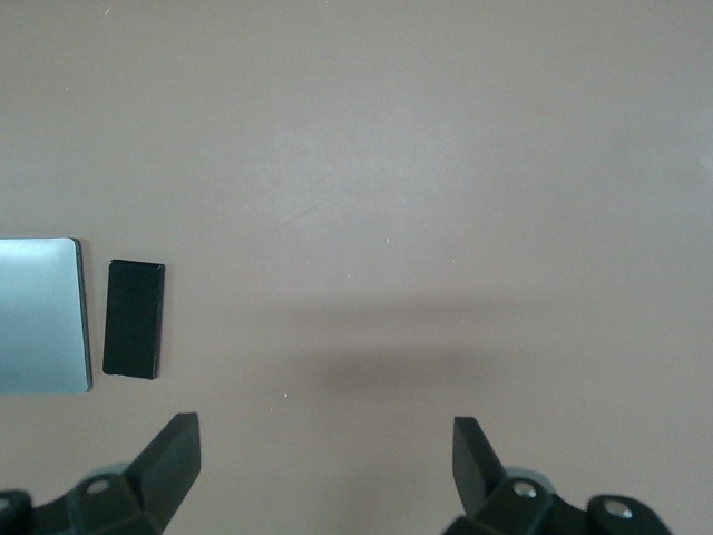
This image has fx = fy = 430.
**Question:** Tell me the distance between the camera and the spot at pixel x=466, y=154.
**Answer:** 551 mm

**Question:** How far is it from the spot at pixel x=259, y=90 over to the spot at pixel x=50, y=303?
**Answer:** 396 mm

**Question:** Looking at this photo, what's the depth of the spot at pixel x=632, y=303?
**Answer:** 564 mm

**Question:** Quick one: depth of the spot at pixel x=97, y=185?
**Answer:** 566 mm

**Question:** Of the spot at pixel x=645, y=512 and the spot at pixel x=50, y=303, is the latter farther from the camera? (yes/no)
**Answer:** Yes

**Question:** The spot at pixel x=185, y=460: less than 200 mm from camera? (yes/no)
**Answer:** Yes

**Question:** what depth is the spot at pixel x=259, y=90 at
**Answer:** 549 mm

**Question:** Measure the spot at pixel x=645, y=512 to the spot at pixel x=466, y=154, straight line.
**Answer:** 503 mm

